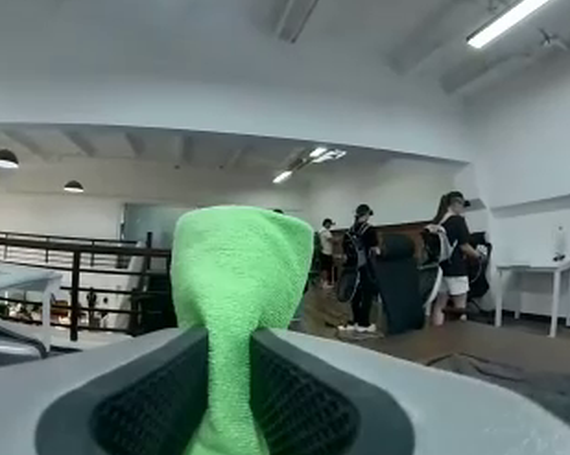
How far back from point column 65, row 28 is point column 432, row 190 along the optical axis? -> 2.43 metres.
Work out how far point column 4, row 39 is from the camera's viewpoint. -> 1.62 metres.
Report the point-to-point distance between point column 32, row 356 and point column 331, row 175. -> 6.81 metres.
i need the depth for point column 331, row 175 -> 6.69 metres.
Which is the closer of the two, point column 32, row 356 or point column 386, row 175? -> Point column 32, row 356.
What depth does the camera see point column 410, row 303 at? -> 1.74 metres.
